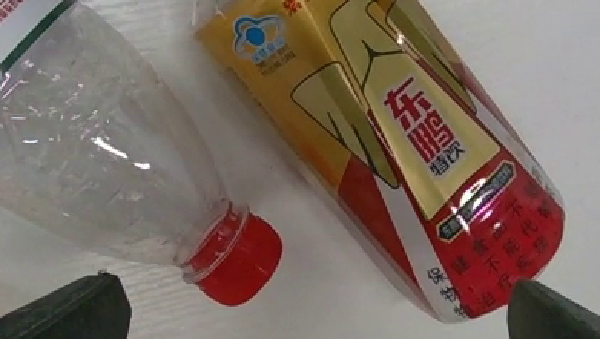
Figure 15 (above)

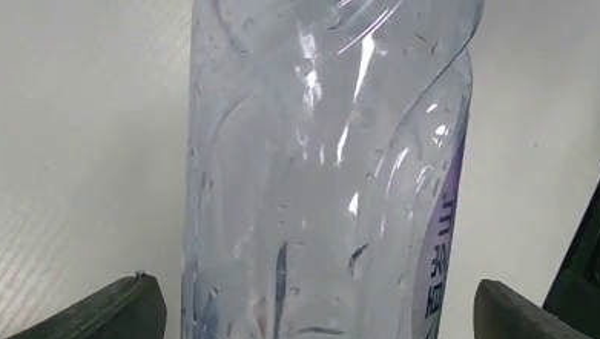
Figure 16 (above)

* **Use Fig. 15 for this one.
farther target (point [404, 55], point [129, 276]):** point [129, 276]
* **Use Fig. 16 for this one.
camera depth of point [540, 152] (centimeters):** 40
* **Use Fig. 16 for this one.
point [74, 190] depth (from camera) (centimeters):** 31
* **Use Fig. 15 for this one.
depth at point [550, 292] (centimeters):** 13
